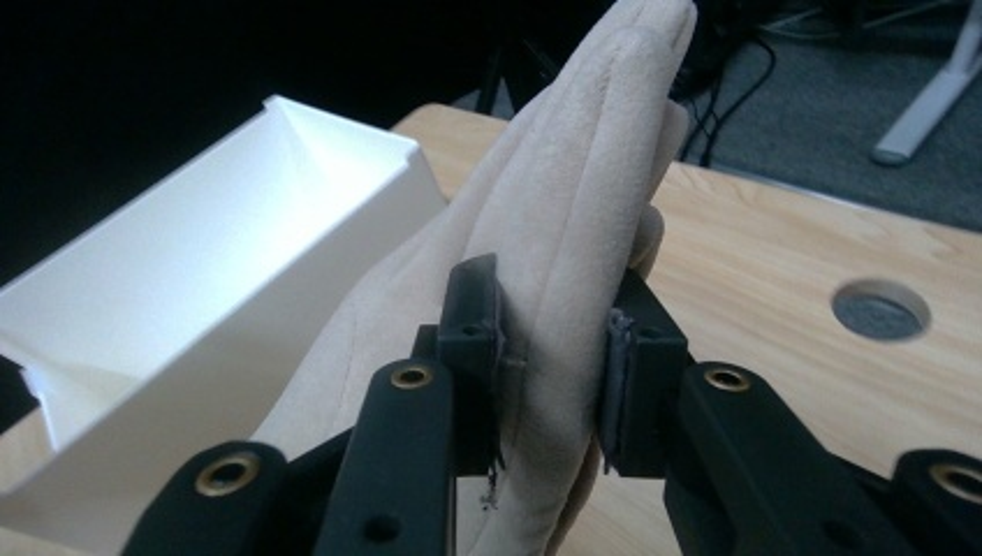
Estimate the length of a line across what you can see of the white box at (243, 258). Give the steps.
Physical span: about 29.7 cm
Edges: (49, 428), (387, 132)
Span in the image = sqrt((387 - 49)^2 + (428 - 132)^2) = 449 px
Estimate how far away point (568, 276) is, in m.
0.084
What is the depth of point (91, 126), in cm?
88.4
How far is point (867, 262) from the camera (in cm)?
33.5
